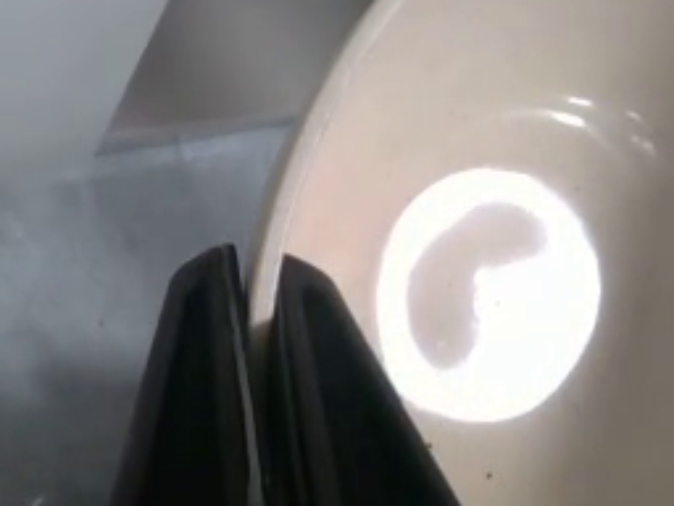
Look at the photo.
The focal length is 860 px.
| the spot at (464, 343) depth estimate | 17.8 centimetres. |
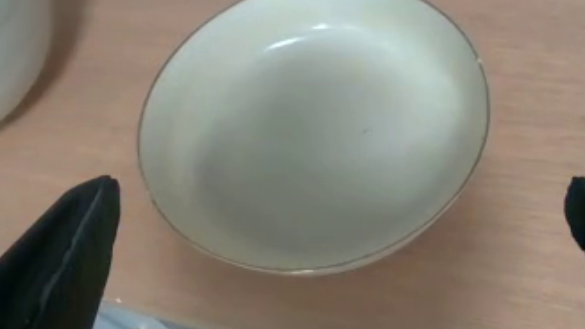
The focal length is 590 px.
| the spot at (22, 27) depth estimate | 25.0 centimetres. |
